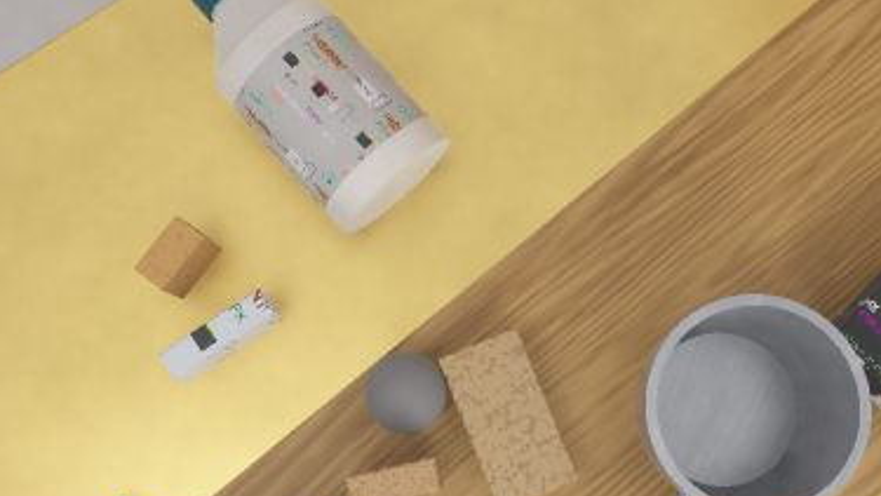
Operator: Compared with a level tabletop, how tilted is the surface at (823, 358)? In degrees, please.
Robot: 88 deg
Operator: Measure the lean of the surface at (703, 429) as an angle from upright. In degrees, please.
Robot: 90 deg
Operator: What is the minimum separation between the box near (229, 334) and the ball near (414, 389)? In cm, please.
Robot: 5.4 cm
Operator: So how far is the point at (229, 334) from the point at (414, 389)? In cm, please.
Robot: 9.3 cm
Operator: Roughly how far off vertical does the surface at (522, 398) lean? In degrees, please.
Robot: 90 deg
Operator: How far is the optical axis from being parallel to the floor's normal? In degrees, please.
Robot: 7 deg
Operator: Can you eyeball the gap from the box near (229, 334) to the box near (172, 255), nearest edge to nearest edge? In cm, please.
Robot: 2.3 cm
